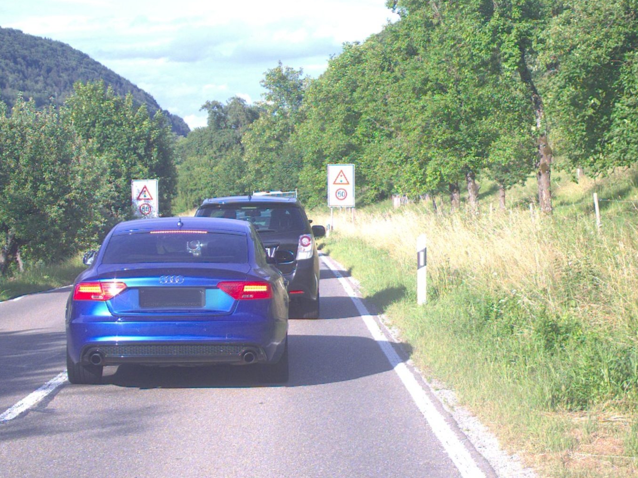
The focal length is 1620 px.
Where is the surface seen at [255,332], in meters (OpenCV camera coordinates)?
(-0.49, 0.72, 12.53)

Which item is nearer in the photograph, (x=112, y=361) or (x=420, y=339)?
(x=112, y=361)

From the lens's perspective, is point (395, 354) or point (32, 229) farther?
point (32, 229)

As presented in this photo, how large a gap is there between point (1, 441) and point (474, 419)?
3378 mm

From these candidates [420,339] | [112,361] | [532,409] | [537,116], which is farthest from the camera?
[537,116]

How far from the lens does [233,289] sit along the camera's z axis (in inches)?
496

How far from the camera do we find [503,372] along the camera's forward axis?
43.6ft

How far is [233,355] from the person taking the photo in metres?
12.5

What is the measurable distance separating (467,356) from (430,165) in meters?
39.7

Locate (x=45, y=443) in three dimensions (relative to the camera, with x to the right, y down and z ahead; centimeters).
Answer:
(-175, 130, 1035)

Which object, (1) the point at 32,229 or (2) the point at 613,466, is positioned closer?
(2) the point at 613,466

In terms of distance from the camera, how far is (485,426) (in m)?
11.3

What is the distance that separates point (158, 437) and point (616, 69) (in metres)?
22.6

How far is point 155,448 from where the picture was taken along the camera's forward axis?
10.1 metres

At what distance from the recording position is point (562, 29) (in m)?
35.2

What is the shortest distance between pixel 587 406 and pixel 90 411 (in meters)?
3.63

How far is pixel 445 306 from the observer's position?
21.4 meters

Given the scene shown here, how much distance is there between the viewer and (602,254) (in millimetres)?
22962

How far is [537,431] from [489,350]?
4.51 meters

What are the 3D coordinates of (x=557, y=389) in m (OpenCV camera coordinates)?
(1.77, 1.11, 12.04)

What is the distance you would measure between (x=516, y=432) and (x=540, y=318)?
4890 mm

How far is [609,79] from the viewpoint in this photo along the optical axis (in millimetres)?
31462

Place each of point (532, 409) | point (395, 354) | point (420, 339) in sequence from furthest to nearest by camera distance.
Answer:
point (420, 339) → point (395, 354) → point (532, 409)
